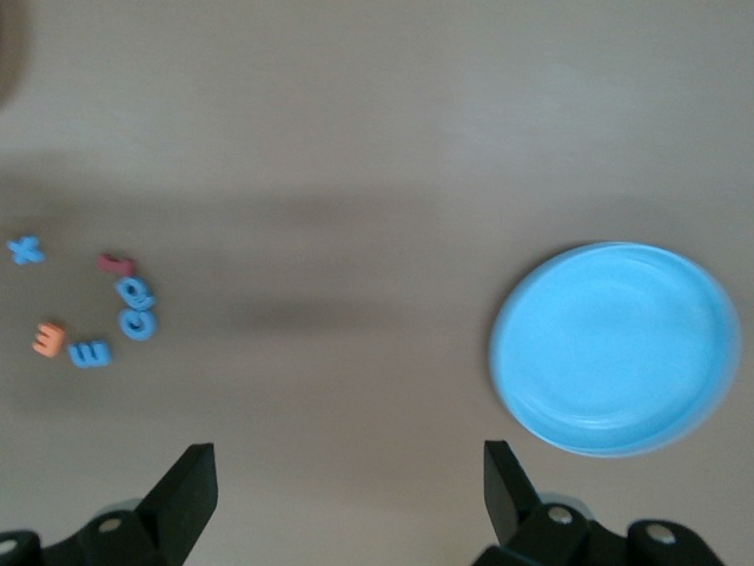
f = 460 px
Based on the image, should the gripper go right or left to steer clear of the orange letter seen at <48, 337>?
1. left
2. right
Answer:
2
In this image, would the orange letter seen at <48, 337> be right or left of the blue plate seen at <613, 350>?
1. right
2. left
Answer:
2
As pictured, are the gripper fingers to the left or the right of the blue letters seen at <138, 304>?
1. right
2. left
Answer:
1
